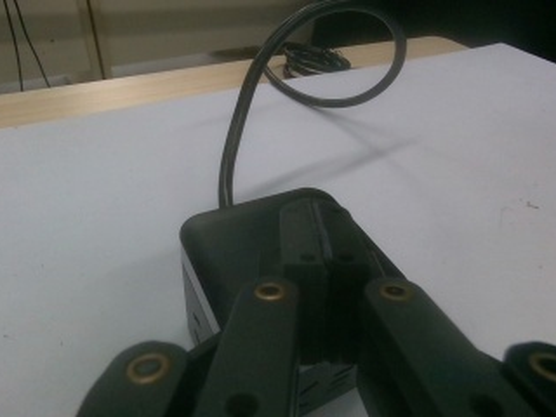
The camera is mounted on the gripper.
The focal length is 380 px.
1. Guess how far the spot at [464, 191] is from the lens.
255mm
2. Can you see whether the spot at [497, 341] or the spot at [205, 306] is farther from the camera?
the spot at [497, 341]
3. how far past the spot at [503, 212] is the spot at [520, 108], depth-wise
128mm
4. How far back from the lens is the spot at [339, 214]?
111mm
5. does the camera sit more than 600mm from the spot at [146, 145]
Answer yes or no.
no
6. Give me the direct distance from the spot at [520, 108] to the spot at [497, 341].
290mm
